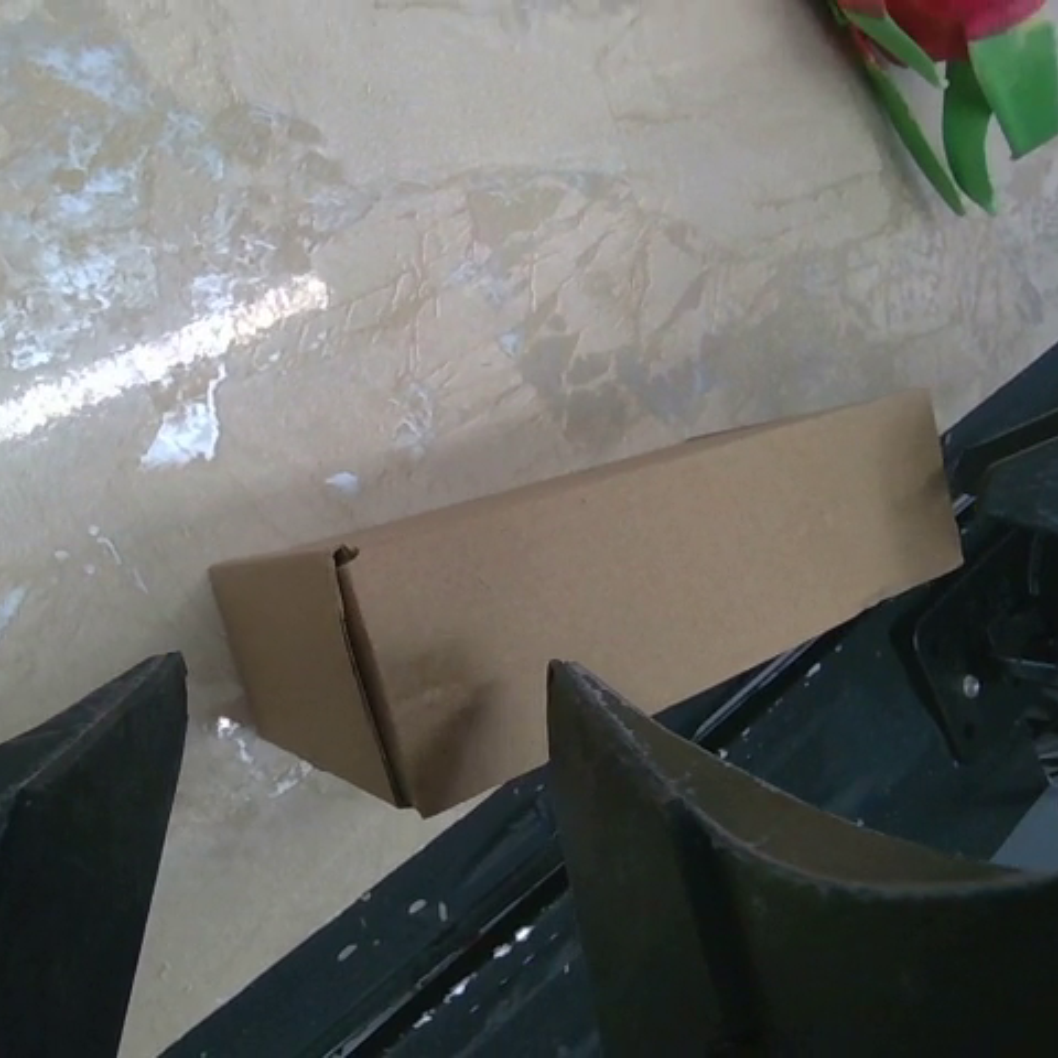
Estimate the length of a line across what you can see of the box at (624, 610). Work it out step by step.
Actual size: about 19.6 cm
Opposite edges: (253, 707), (953, 525)
Apparent size = sqrt((953 - 253)^2 + (707 - 525)^2) = 723 px
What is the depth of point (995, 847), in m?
0.366
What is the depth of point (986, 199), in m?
0.361
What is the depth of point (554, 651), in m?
0.173
